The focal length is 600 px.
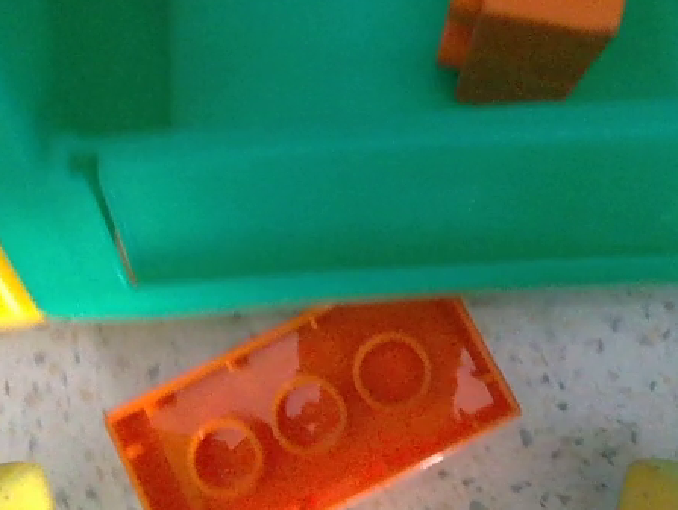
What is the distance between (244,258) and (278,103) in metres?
0.049

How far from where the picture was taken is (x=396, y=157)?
7.3 centimetres

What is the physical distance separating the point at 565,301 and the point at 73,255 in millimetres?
85

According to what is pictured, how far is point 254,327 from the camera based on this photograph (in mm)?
115

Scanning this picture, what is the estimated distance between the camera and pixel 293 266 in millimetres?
80

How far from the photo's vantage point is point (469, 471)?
0.109 metres

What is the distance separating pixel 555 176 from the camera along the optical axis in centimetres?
7.4

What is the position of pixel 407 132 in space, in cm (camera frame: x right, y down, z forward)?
(0.8, -1.5, 7.2)

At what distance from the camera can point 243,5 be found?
4.75 inches

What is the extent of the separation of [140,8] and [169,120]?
0.021 m

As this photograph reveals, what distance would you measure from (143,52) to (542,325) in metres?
0.087

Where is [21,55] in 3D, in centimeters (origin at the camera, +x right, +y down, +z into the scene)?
(-3.5, -2.2, 6.5)

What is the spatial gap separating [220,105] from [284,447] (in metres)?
0.066

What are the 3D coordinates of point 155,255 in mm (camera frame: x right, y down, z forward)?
(-24, 0, 78)

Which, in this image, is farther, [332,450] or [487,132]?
[332,450]

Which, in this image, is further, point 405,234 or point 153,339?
point 153,339

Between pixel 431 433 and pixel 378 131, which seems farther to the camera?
pixel 431 433

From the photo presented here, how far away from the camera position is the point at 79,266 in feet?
0.255

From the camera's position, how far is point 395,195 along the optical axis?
0.075 metres

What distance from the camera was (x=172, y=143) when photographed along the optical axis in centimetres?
7.2

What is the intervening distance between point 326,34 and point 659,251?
0.074m
